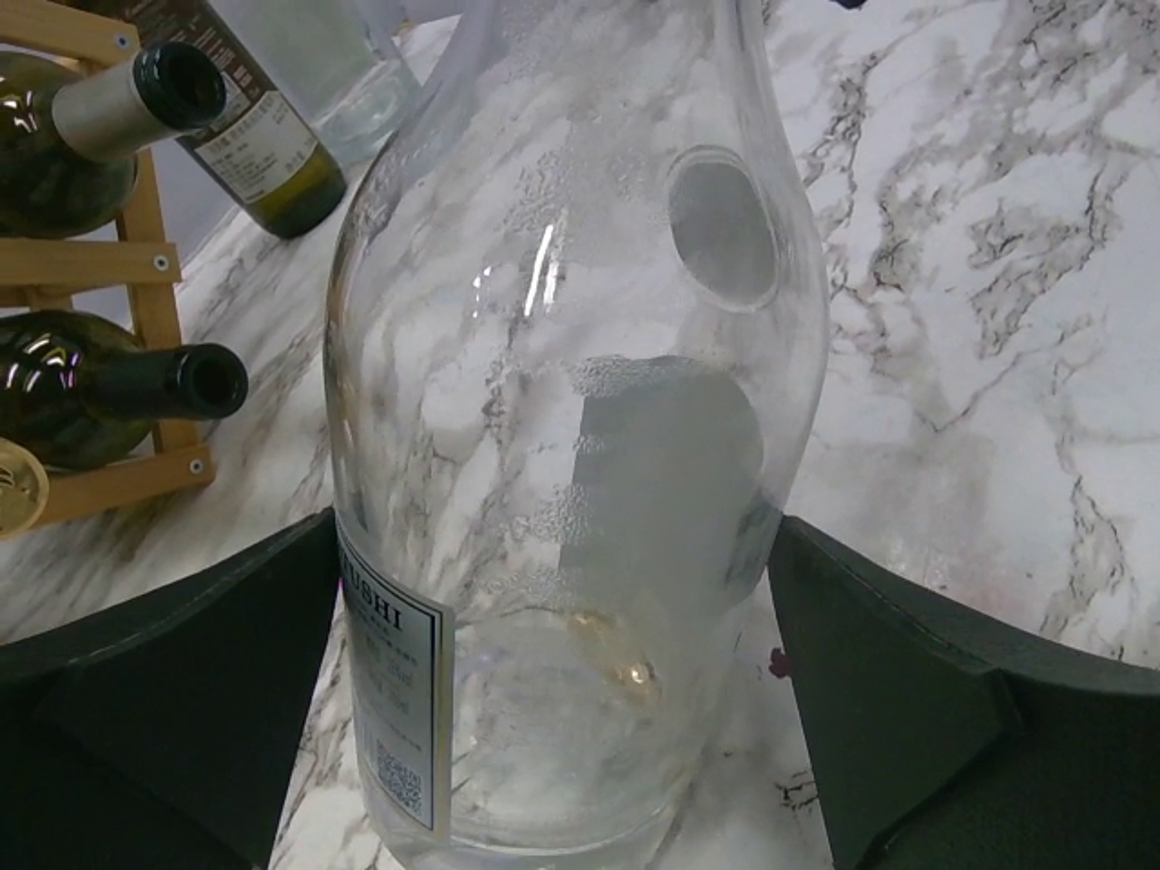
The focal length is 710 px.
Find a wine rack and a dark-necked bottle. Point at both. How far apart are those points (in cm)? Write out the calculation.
Wine rack: at (42, 272), depth ≈ 31.0 cm
Dark-necked bottle: at (86, 390), depth ≈ 29.7 cm
Difference across the image ≈ 6.0 cm
Depth difference = 31.0 − 29.7 = 1.3 cm
Total distance = √(difference across the image² + depth difference²) = √(6.0² + 1.3²) = 6.1 cm
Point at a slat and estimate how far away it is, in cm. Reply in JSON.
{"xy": [91, 40], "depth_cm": 32.7}
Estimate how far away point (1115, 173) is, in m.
0.250
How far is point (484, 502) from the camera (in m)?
0.113
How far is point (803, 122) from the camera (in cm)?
34.1
